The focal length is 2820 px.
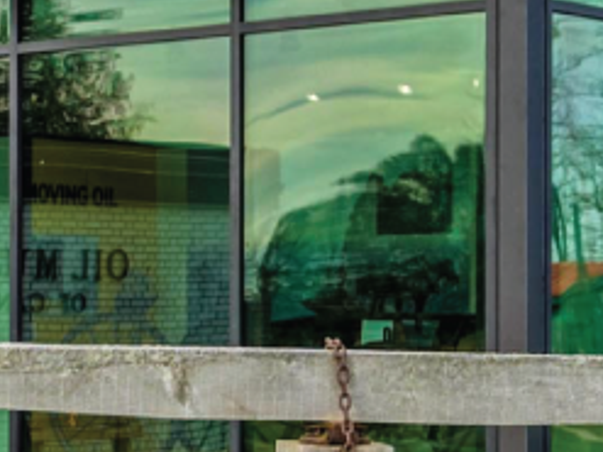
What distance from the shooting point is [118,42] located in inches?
592

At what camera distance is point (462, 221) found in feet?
46.5

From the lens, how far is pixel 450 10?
14016 millimetres

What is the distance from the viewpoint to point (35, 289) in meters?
15.5

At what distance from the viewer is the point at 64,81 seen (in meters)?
15.3

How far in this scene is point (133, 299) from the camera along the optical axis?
602 inches

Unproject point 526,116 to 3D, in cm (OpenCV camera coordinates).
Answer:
(102, -51, 1384)

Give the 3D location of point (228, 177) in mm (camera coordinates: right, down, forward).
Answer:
(-389, -252, 14736)

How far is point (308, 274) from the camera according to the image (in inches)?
576

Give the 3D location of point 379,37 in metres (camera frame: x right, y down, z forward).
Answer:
(0.35, -0.92, 14.31)

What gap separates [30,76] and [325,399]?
11.7m

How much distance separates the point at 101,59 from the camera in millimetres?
15173

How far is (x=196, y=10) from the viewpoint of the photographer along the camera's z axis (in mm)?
14834
